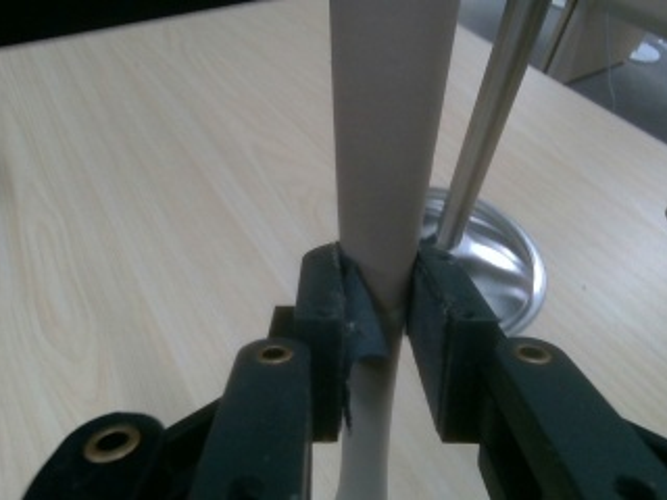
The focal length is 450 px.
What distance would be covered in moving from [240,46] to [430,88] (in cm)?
51.0

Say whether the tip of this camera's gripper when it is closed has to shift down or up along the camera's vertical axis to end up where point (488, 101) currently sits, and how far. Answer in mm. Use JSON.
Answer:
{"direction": "up", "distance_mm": 85}

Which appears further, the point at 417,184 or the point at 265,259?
the point at 265,259

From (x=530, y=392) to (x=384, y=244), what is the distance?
3.7 cm

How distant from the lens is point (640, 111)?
187.1 centimetres

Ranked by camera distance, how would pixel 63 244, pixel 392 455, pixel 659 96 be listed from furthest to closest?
pixel 659 96 → pixel 63 244 → pixel 392 455

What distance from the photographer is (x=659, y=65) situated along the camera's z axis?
213.9cm

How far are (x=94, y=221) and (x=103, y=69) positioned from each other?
0.226 metres

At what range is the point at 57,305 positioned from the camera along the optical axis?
0.285 meters

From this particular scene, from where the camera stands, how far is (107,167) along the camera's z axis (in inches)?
14.60

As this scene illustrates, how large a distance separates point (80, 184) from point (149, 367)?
180mm

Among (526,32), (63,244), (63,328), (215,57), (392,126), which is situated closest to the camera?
(392,126)

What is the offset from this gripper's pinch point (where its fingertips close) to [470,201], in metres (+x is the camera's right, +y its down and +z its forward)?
(0.080, -0.038, 0.182)

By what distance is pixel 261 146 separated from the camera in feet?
1.315

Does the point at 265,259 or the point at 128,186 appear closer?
the point at 265,259

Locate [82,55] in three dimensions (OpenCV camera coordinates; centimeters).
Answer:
(-27.1, -21.1, 48.5)

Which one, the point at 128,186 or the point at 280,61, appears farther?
the point at 280,61

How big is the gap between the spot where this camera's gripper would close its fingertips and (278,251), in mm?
218

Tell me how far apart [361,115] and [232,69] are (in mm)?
459

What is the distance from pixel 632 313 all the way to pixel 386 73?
12.54 inches

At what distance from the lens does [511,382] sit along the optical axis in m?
0.064

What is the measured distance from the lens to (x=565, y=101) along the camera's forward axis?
48.4cm

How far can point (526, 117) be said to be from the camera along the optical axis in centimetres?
45.7

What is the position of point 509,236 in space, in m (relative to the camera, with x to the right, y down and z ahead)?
(0.132, -0.010, 0.339)

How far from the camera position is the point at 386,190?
0.080 m

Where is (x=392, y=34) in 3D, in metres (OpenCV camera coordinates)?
(0.008, -0.030, 0.063)

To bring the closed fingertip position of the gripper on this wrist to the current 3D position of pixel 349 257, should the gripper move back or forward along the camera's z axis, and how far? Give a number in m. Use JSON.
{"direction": "back", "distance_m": 0.021}
